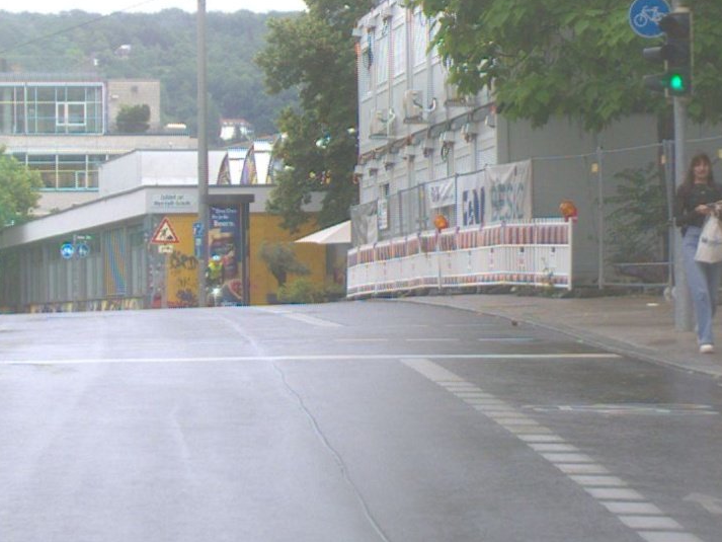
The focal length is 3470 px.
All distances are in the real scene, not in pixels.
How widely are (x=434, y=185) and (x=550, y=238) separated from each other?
13.6 m

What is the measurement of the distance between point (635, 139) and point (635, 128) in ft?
0.59

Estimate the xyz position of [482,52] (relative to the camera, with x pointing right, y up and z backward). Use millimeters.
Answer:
(1830, 3263, -52127)

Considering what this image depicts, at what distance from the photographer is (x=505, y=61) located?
5147 centimetres

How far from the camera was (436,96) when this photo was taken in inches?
2412

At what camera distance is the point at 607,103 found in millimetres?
51278

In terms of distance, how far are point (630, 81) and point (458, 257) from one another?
40.3 feet

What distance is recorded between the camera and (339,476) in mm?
17819

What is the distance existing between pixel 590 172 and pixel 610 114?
95 cm

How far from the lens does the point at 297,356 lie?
30.2 metres

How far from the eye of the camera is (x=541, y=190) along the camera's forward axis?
5292 cm

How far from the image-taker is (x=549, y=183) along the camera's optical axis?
5246cm

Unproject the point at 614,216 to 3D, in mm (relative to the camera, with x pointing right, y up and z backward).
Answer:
(3983, 853, -54729)

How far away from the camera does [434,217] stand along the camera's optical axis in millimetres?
65249

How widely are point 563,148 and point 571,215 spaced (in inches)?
177

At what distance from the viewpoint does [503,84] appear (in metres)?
51.7

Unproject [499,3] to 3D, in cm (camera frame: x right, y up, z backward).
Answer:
(198, 380, -4961)
